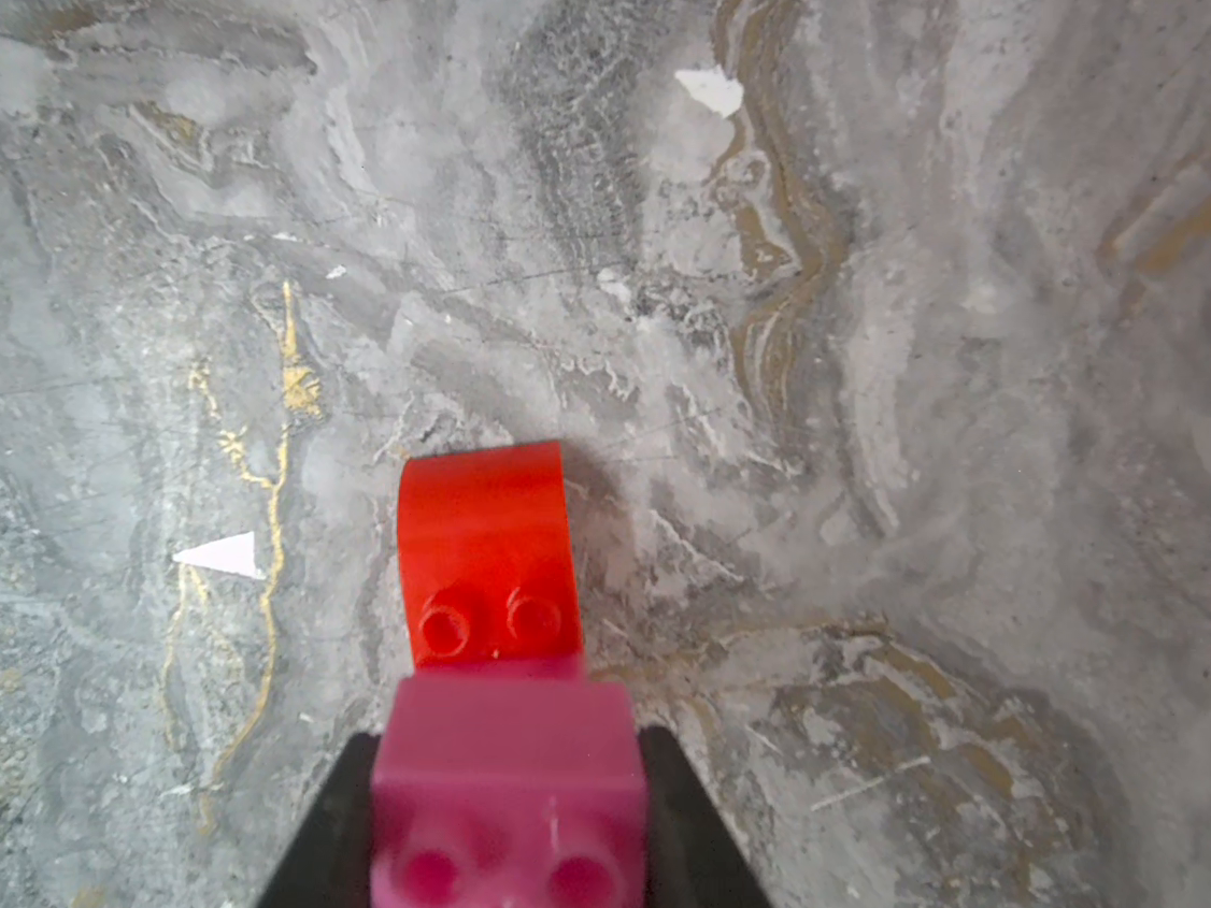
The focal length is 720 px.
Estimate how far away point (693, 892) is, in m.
0.07
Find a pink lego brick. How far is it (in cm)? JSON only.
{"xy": [508, 875], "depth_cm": 7.3}
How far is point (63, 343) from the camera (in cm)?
15.0
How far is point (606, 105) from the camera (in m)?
0.14
